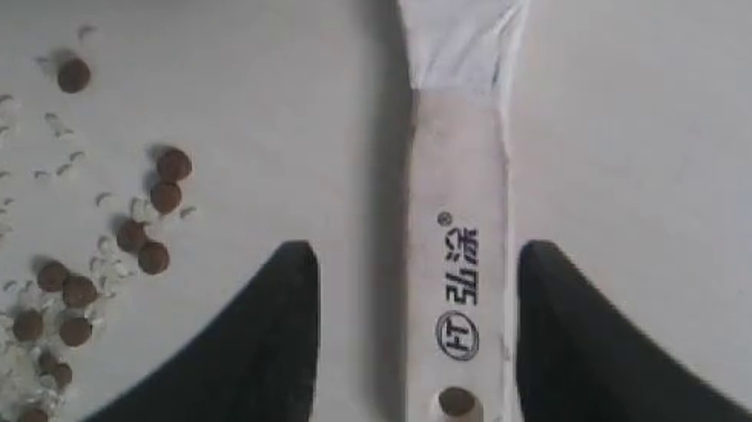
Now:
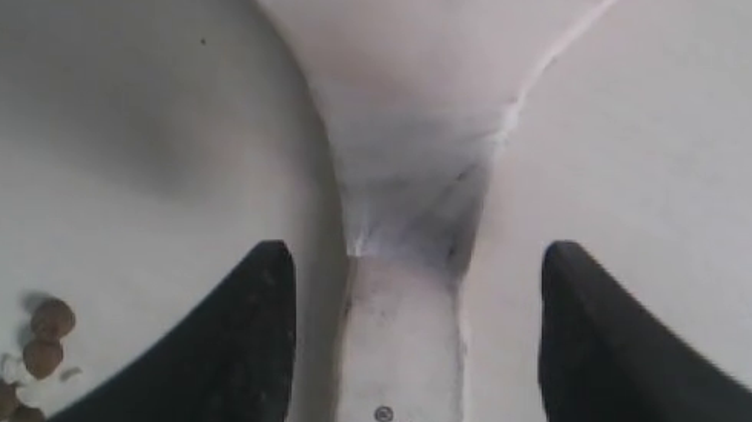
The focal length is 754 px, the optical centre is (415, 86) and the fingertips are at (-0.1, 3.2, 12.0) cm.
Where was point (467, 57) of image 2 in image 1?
out of view
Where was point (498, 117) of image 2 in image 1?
out of view
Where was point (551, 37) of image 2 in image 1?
out of view
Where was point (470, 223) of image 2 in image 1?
[509, 54]
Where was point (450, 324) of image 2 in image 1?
[495, 140]
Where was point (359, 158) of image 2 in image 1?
[420, 6]
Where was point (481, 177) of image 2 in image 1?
[517, 15]
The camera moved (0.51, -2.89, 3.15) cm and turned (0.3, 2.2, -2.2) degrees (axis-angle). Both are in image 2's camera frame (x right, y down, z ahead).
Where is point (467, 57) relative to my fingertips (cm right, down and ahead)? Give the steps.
In image 1: out of view, so can't triangulate
Depth by eye ≈ 13.1 cm
Right of the camera = (x − centre x) × depth ÷ focal length = (467 − 415) × 13.1 ÷ 754 = 0.9 cm
Down from the camera = (y − centre y) × depth ÷ focal length = (57 − 86) × 13.1 ÷ 754 = -0.5 cm
From the fingertips = (right, down, depth) − fingertips = (0.9, -0.5, 13.1) − (-0.1, 3.2, 12.0) = (1.0, -3.7, 1.1) cm
Between the fingers? no
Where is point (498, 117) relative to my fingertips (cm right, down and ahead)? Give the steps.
In image 1: out of view, so can't triangulate
Depth by eye ≈ 13.3 cm
Right of the camera = (x − centre x) × depth ÷ focal length = (498 − 415) × 13.3 ÷ 754 = 1.5 cm
Down from the camera = (y − centre y) × depth ÷ focal length = (117 − 86) × 13.3 ÷ 754 = 0.5 cm
From the fingertips = (right, down, depth) − fingertips = (1.5, 0.5, 13.3) − (-0.1, 3.2, 12.0) = (1.6, -2.7, 1.3) cm
Between the fingers? no
